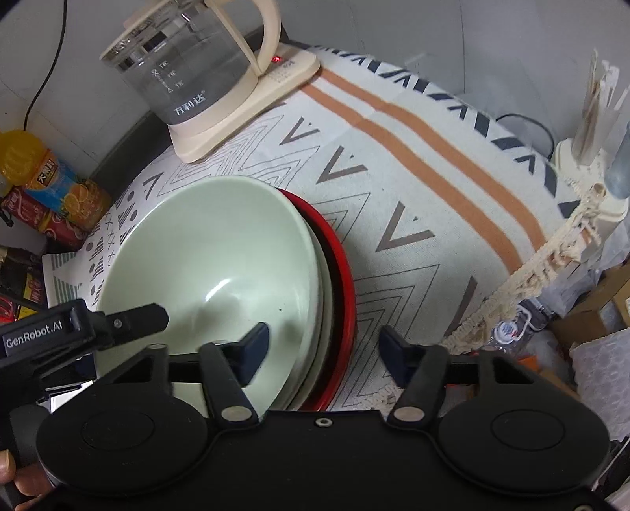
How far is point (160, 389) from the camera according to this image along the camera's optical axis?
59mm

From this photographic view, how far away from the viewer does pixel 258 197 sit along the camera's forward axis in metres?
0.134

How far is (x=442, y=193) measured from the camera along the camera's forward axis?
0.210m

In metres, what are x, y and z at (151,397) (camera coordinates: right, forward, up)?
(-0.041, 0.056, -0.033)

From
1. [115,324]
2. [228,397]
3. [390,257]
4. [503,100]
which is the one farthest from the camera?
[503,100]

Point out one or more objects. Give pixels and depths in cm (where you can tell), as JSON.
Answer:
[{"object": "red plate", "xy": [343, 283]}, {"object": "upward-facing green bowl", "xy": [212, 267], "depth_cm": 17.6}]

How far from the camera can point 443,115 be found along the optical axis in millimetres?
231

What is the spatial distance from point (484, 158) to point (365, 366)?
0.620ft

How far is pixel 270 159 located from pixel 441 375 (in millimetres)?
263

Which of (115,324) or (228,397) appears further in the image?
(115,324)

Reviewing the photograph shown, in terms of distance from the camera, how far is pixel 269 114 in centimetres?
31.4

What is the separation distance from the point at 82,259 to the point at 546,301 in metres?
0.934

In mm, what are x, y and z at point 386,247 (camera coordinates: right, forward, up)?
(46, 210, 9)

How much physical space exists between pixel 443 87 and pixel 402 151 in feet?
2.403

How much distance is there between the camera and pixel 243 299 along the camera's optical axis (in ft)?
0.576

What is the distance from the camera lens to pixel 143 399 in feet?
0.177

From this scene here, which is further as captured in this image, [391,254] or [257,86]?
[257,86]

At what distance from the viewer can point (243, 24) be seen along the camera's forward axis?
36.4 cm
